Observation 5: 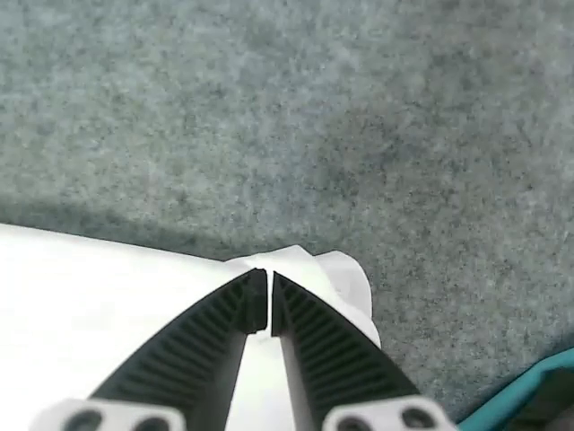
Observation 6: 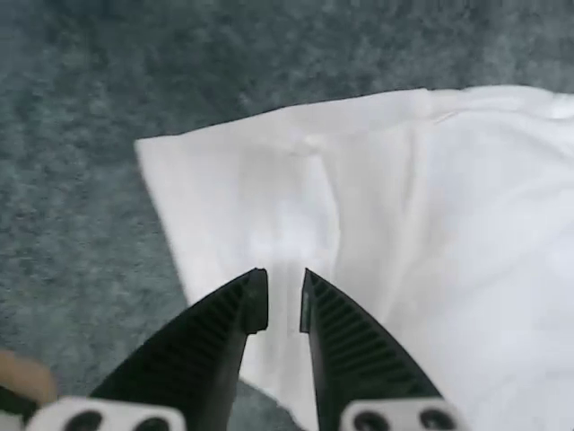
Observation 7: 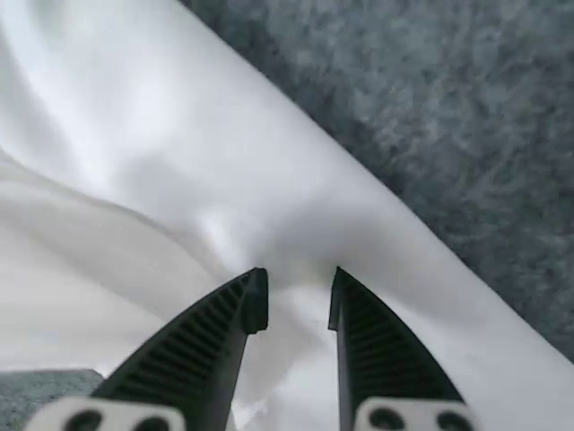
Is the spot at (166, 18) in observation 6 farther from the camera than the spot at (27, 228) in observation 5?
no

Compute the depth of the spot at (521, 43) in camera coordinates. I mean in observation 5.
approximately 0.16 m

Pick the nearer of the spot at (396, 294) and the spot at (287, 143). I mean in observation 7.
the spot at (287, 143)

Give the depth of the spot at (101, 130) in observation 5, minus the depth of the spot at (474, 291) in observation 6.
-0.02 m

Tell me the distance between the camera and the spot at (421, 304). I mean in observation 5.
approximately 0.18 m

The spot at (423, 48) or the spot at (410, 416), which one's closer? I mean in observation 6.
the spot at (410, 416)

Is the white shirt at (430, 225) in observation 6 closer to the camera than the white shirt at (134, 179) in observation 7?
no

